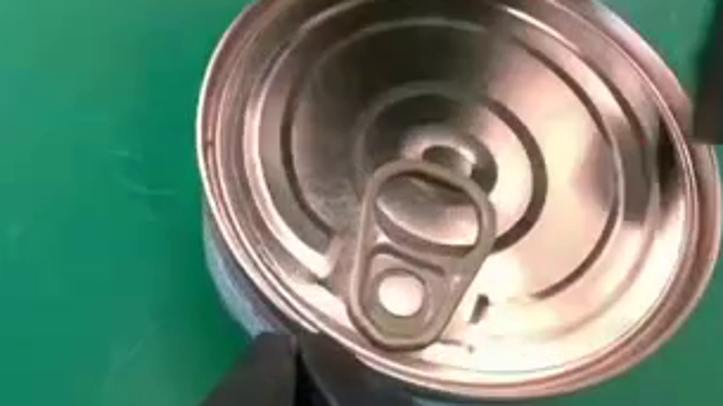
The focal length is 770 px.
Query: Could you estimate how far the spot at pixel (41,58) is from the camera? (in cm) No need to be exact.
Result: Somewhere near 17 cm.
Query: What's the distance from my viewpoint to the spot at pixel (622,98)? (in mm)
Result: It's 133 mm away.
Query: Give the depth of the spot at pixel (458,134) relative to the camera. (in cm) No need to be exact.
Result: The camera is 13 cm from the spot at pixel (458,134).
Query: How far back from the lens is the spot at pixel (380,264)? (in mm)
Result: 118 mm.
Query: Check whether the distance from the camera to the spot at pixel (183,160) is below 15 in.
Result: yes
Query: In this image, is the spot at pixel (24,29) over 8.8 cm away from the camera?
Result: yes
